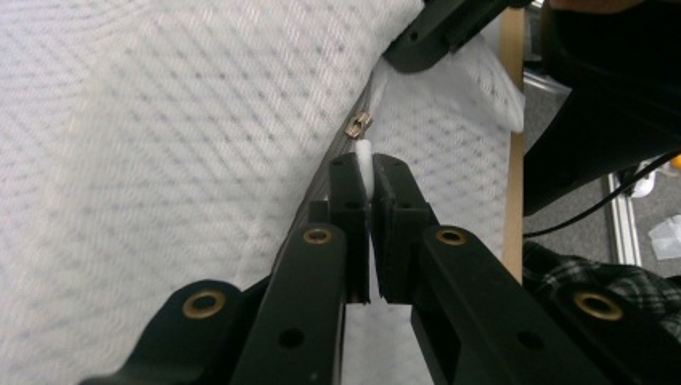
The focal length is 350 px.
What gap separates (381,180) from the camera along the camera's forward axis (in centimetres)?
9.4

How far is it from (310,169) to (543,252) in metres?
0.245

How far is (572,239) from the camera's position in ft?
2.765

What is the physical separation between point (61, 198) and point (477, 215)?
6.40 inches

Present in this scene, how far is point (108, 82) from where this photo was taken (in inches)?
5.28

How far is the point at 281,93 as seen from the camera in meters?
0.136

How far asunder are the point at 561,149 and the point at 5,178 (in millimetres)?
366

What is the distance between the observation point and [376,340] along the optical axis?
131 millimetres

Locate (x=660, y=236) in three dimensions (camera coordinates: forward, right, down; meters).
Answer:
(0.867, 0.802, 0.110)

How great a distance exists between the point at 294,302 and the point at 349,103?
3.86 inches

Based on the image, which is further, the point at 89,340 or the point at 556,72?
the point at 556,72

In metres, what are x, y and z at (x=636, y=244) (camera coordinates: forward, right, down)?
(0.848, 0.726, 0.127)

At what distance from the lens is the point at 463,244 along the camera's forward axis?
0.072m

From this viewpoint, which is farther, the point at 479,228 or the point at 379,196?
the point at 479,228

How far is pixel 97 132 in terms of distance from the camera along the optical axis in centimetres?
13.2

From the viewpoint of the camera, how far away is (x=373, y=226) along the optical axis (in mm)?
98

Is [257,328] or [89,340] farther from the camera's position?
[89,340]

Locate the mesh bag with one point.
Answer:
[159, 145]
